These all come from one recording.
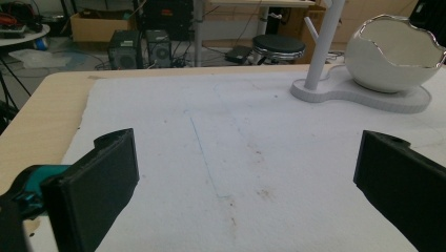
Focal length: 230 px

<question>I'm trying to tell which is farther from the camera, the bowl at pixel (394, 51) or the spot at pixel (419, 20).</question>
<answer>spot at pixel (419, 20)</answer>
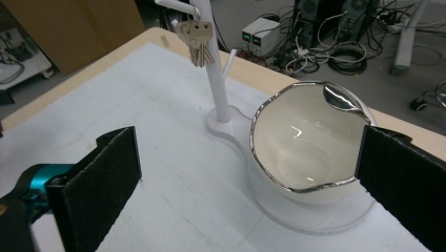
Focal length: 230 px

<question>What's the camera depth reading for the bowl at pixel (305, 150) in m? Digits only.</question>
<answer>0.31</answer>
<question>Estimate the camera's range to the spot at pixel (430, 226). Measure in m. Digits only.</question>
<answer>0.06</answer>
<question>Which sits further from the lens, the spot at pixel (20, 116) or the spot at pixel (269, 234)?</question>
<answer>spot at pixel (20, 116)</answer>
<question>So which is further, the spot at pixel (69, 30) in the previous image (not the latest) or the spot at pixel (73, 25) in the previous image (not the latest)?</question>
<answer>spot at pixel (69, 30) in the previous image (not the latest)</answer>
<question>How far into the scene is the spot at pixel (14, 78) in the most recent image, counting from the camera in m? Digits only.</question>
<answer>1.68</answer>
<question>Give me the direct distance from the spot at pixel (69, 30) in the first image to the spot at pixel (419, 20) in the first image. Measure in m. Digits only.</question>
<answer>3.94</answer>
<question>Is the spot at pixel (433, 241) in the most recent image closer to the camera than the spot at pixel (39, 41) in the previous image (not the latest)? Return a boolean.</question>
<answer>True</answer>
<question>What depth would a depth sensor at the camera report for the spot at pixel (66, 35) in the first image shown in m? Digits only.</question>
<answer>2.66</answer>
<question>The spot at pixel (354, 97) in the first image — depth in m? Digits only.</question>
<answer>0.38</answer>
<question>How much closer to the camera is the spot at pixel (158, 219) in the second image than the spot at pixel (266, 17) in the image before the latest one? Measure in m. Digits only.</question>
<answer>1.76</answer>
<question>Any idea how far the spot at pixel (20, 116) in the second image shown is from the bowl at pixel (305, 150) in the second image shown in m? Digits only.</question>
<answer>0.58</answer>
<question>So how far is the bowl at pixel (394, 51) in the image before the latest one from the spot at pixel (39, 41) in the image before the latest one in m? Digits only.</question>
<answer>3.00</answer>
